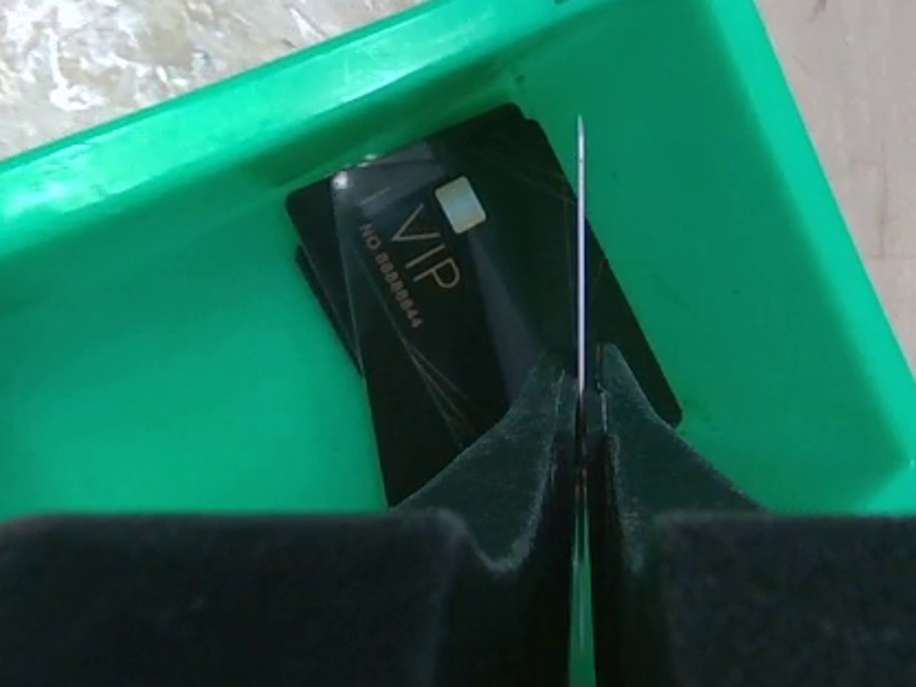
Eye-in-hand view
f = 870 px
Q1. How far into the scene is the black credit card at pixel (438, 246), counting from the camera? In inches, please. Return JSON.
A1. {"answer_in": 7.5}

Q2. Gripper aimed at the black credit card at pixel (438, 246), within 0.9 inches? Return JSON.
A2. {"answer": false}

